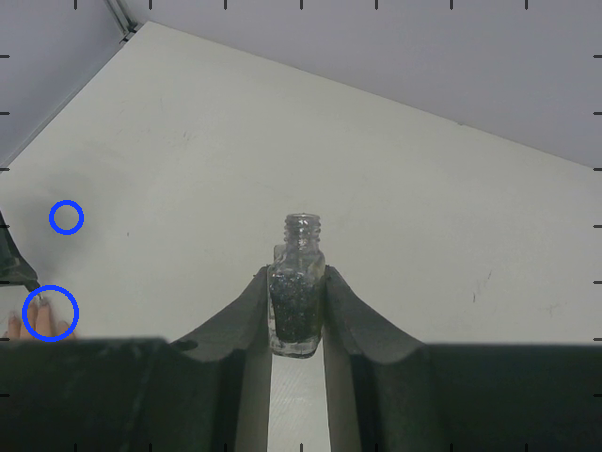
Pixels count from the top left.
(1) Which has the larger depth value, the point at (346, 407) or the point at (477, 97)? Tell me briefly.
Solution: The point at (477, 97) lies farther out.
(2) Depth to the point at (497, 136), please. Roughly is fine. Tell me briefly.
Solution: Depth: 62 centimeters.
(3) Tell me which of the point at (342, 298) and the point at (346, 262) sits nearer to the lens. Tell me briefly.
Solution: The point at (342, 298) is closest.
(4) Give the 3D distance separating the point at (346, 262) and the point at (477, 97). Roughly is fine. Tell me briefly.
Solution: Roughly 34 centimeters in a straight line.
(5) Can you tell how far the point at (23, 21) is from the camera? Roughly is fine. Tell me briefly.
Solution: Around 66 centimeters.
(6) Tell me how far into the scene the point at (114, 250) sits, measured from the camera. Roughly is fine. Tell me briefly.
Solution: Estimated at 57 centimeters.
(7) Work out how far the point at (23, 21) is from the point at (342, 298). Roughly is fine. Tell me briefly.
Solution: Around 85 centimeters, point to point.
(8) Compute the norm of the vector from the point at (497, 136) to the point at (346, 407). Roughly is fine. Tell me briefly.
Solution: My estimate is 67 centimeters.
